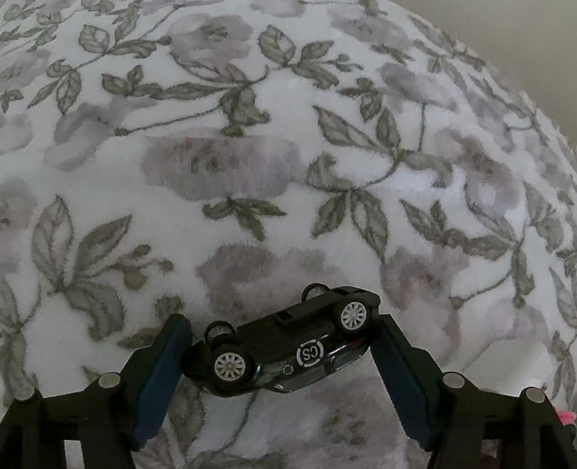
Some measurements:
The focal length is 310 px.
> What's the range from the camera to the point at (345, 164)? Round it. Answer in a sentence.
The point at (345, 164) appears at a camera distance of 0.15 metres.
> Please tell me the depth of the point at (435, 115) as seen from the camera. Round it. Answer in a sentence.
From the lens, the point at (435, 115) is about 0.19 metres away.
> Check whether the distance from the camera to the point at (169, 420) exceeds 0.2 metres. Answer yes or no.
no
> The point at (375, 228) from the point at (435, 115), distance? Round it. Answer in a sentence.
The 3D distance between the point at (375, 228) and the point at (435, 115) comes to 0.11 metres.
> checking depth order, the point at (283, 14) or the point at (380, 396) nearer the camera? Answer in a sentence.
Comparing the point at (283, 14) and the point at (380, 396), the smaller distance from the camera belongs to the point at (380, 396).
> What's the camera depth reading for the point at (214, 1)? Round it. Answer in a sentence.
In camera coordinates, the point at (214, 1) has a depth of 0.20 metres.
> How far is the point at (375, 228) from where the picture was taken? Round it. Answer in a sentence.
Measured from the camera, the point at (375, 228) is 0.15 metres away.
